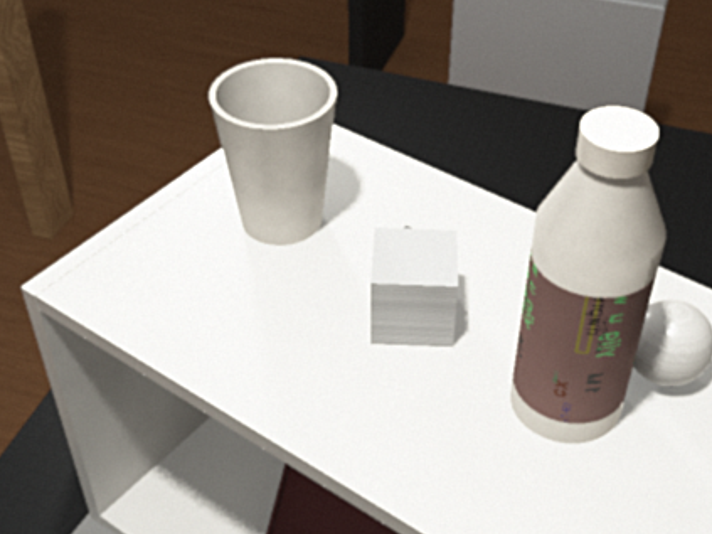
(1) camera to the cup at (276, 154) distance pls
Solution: 0.561 meters
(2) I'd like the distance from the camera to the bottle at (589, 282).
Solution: 0.436 meters
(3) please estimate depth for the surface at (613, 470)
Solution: 0.491 meters
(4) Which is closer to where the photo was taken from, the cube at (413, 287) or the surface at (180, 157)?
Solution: The cube at (413, 287)
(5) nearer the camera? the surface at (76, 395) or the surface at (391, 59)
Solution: The surface at (76, 395)
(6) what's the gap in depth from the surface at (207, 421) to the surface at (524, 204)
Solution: 0.207 meters
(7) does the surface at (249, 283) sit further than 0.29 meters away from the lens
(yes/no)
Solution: Yes
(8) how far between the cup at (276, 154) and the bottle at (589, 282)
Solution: 0.196 meters
